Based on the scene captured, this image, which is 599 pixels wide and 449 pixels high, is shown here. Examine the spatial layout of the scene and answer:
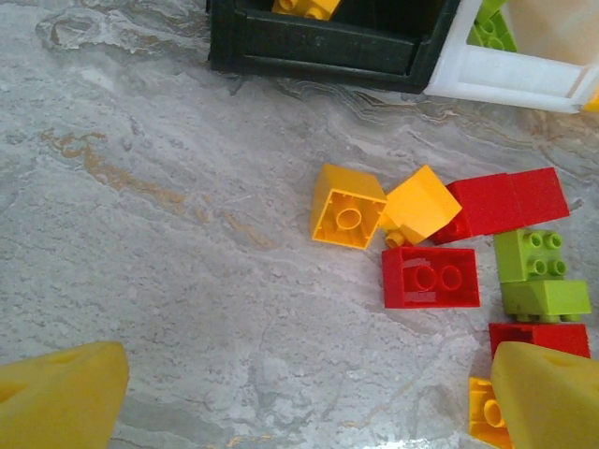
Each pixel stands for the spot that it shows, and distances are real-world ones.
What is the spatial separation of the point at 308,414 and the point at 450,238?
121 mm

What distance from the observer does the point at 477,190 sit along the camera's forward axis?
202mm

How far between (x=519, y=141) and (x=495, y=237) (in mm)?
80

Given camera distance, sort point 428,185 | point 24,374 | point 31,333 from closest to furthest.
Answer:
point 24,374
point 31,333
point 428,185

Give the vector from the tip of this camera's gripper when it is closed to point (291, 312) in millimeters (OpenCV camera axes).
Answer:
(-8, 10, 97)

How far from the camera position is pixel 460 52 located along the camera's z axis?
19.8 centimetres

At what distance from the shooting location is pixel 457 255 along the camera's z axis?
7.92 inches

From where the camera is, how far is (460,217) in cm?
19.8

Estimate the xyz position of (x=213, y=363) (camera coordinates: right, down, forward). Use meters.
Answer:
(-0.043, 0.066, 0.174)

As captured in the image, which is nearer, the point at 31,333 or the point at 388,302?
the point at 31,333

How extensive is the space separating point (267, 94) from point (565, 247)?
22.8 centimetres

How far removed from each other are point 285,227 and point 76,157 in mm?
108

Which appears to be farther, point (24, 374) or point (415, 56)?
point (415, 56)

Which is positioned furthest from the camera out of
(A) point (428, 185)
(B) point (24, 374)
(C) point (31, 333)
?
(A) point (428, 185)

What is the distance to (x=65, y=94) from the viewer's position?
7.07 inches

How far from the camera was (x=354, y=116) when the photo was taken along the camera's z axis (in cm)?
22.6

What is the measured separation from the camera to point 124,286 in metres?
0.170

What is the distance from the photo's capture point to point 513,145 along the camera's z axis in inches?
10.23

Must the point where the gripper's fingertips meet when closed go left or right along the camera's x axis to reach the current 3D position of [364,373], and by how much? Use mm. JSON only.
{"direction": "right", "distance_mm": 31}

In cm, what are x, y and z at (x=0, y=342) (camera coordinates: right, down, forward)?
(-12.7, 4.9, 15.2)

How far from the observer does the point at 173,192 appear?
185 millimetres

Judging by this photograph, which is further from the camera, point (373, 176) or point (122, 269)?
point (373, 176)

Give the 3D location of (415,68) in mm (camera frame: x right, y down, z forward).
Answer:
(60, -85, 198)

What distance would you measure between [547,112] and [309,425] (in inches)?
10.91

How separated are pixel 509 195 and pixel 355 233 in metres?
0.092

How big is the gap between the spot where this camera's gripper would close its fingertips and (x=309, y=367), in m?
0.101

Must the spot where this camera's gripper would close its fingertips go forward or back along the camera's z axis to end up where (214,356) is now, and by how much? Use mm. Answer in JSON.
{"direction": "forward", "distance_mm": 82}
